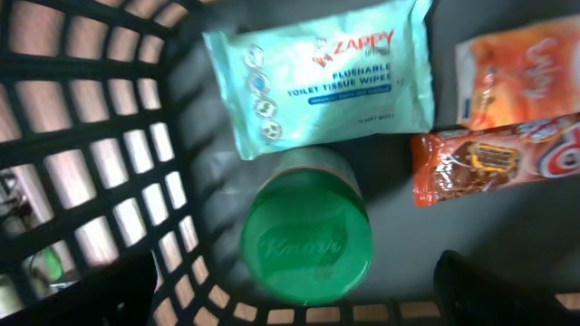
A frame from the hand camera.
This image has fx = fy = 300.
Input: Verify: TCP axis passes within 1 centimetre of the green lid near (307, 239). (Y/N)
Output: N
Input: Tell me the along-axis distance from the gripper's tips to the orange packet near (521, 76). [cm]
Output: About 9.4 centimetres, forward only.
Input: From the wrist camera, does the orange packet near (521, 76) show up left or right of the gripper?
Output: From what I can see, right.
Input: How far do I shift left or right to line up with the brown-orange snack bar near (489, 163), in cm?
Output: Best guess: 12.8 centimetres to the right.
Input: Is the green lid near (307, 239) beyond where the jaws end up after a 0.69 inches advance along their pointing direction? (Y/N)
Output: Y
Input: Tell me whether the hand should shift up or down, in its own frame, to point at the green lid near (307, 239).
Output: It's down in the gripper's frame.
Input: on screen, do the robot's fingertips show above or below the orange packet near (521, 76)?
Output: In the image, the robot's fingertips are below the orange packet near (521, 76).
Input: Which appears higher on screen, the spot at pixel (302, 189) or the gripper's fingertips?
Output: In the photo, the spot at pixel (302, 189) appears higher than the gripper's fingertips.
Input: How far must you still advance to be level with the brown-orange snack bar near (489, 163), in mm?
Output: Approx. 99 millimetres.
